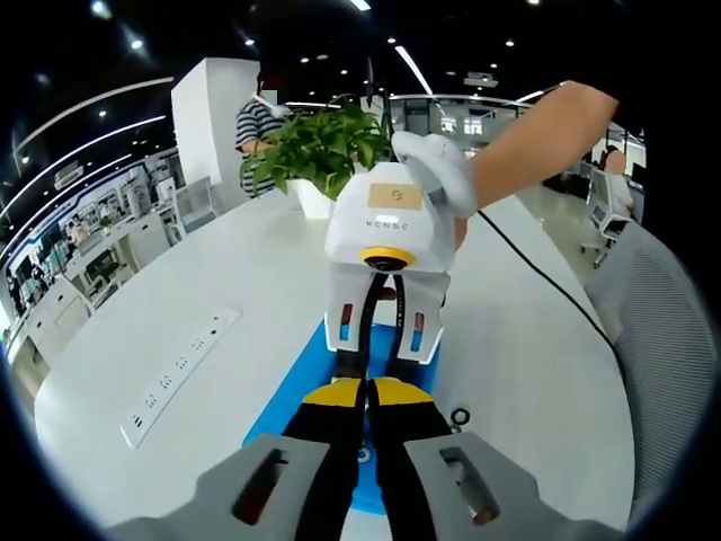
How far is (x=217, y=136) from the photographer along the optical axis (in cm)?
215.7

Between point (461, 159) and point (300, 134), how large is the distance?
0.520m

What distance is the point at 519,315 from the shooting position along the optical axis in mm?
278

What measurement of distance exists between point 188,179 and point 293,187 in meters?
3.223

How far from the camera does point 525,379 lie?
197 mm

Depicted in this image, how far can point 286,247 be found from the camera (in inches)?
20.72

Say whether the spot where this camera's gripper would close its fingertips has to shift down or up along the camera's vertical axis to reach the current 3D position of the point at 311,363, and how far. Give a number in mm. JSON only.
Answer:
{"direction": "down", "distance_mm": 31}

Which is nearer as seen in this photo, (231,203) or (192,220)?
(192,220)

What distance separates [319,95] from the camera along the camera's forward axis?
13.900ft

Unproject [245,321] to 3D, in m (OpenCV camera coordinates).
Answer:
(-0.183, 0.077, 0.324)

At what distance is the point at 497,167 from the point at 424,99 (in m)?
6.375

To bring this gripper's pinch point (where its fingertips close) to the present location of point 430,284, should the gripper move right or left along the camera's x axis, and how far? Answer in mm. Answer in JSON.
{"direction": "right", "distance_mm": 42}

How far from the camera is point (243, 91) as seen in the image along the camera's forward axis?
224.6 centimetres

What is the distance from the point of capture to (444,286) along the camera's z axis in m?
0.159

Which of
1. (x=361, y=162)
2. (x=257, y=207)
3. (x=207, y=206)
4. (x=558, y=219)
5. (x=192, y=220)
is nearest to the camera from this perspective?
(x=361, y=162)

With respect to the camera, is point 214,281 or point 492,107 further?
point 492,107

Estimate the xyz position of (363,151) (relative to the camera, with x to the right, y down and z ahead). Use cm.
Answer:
(-0.5, -29.4, 53.4)

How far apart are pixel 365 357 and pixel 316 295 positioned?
8.67 inches

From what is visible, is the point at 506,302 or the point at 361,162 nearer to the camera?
the point at 506,302

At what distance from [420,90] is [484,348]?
6.301 m

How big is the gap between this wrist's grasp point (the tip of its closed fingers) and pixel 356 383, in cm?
1.2

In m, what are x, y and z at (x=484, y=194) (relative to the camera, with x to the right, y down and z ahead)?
(0.115, -0.074, 0.200)

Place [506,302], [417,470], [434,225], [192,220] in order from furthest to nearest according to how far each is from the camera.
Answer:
1. [192,220]
2. [506,302]
3. [434,225]
4. [417,470]

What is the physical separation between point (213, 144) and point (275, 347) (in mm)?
3011

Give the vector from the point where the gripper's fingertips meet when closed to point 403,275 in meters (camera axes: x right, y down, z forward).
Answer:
(0.023, -0.056, 0.048)

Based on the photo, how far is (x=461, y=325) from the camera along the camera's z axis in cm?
28.2

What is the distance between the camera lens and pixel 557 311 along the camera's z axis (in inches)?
10.45
